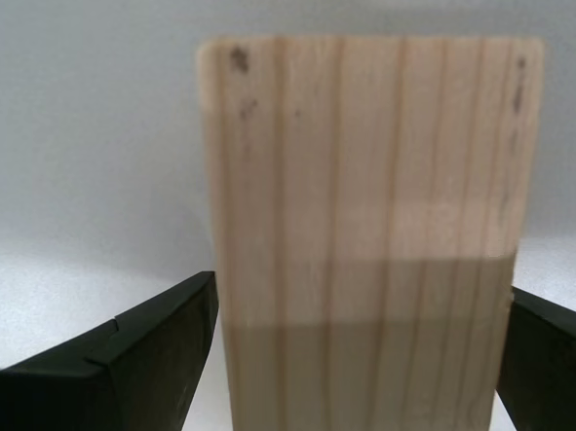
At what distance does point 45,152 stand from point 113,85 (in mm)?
28

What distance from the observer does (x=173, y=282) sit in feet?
0.391

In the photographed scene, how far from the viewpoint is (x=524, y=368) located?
76 millimetres

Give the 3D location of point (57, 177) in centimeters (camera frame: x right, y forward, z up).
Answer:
(-6.6, 11.2, 1.1)

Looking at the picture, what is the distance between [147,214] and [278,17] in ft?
0.213

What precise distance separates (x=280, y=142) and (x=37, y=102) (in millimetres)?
96

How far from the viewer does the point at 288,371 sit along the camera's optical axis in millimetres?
48

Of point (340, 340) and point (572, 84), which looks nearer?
point (340, 340)

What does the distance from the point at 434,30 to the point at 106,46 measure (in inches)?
3.29

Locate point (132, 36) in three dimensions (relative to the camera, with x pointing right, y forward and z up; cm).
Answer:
(-4.0, 10.0, 4.6)

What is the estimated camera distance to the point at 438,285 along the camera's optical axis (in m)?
0.045

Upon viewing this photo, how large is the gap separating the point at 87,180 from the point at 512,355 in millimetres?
118

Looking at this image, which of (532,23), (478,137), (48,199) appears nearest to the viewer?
(478,137)

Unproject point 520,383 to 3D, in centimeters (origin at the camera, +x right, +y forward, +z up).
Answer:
(5.0, 7.8, -3.6)

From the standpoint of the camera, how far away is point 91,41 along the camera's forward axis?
0.101m

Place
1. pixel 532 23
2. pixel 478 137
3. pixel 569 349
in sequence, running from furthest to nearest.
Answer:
pixel 532 23 → pixel 569 349 → pixel 478 137

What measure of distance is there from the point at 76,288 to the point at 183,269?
0.117 ft

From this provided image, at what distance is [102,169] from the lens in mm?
110

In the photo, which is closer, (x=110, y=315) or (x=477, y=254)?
(x=477, y=254)

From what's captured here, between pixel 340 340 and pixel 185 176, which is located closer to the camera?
pixel 340 340

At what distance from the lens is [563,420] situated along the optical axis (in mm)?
66

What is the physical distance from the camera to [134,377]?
66 millimetres

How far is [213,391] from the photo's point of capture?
0.430 ft
